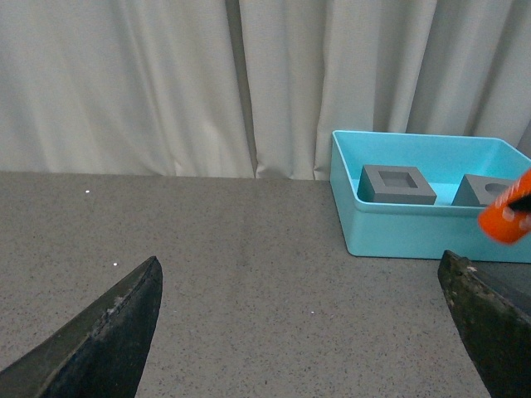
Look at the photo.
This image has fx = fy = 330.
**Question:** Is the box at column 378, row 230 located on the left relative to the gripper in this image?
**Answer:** No.

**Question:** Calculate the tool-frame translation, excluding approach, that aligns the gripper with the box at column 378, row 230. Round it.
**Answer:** Right: 15 cm, down: 19 cm.

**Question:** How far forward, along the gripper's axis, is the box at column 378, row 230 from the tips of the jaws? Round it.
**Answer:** ~29 cm.

